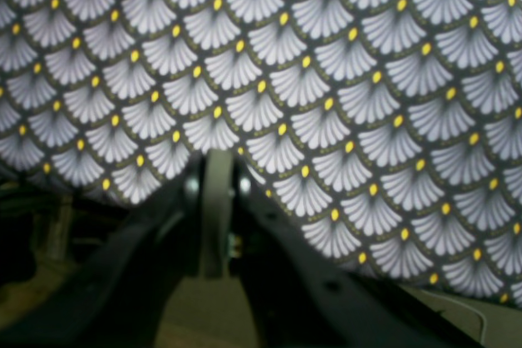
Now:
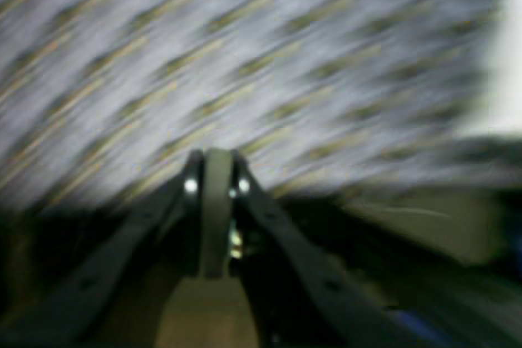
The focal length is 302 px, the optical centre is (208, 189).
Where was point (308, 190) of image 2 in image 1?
[454, 287]
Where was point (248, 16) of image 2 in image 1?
[447, 119]
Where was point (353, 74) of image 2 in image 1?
out of view
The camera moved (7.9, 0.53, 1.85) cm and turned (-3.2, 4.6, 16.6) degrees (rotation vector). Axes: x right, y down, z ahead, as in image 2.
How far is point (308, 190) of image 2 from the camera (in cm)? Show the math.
Match in image 1: (454, 287)
Lens distortion: small
Without the rotation = (454, 287) rotated by (3.2, -4.6, -16.6) degrees = (428, 198)
Disparity in x = 428 - 308 = 120 px
Pixels from centre = 428 - 208 = 220 px
Depth = (focal length * move right - pixels from centre * move ahead) / disparity = (302 * 7.9 - 220 * 1.85) / 120 = (2385.8 - 407) / 120 = 1978.8 / 120 = 16.5 cm
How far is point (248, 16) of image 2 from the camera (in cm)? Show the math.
Match in image 1: (447, 119)
Lens distortion: small
Without the rotation = (447, 119) rotated by (3.2, -4.6, -16.6) degrees = (384, 45)
Disparity in x = 384 - 248 = 136 px
Pixels from centre = 384 - 208 = 176 px
Depth = (focal length * move right - pixels from centre * move ahead) / disparity = (302 * 7.9 - 176 * 1.85) / 136 = (2385.8 - 325.6) / 136 = 2060.2 / 136 = 15.1 cm
